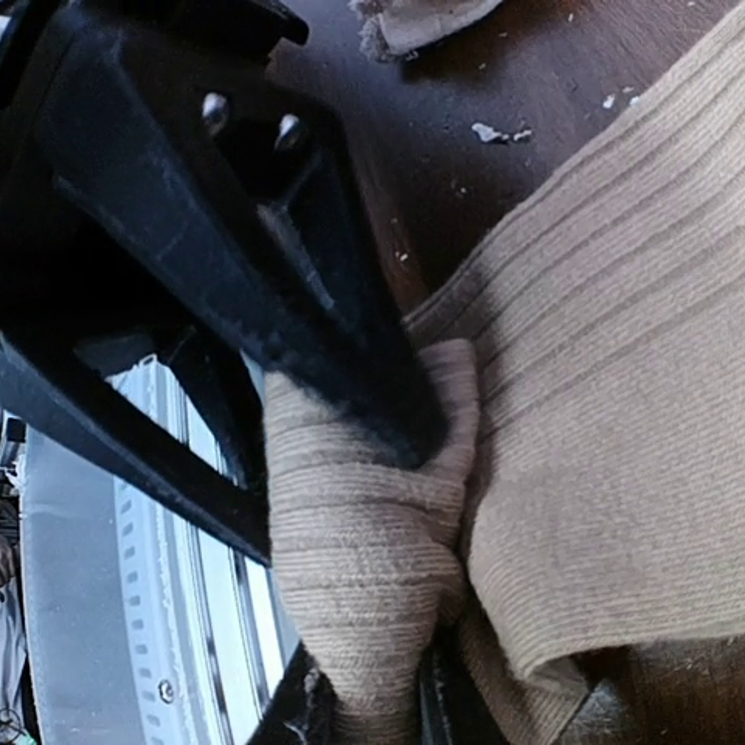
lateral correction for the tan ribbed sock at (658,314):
right 0.038m
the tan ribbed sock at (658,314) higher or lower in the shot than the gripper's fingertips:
higher
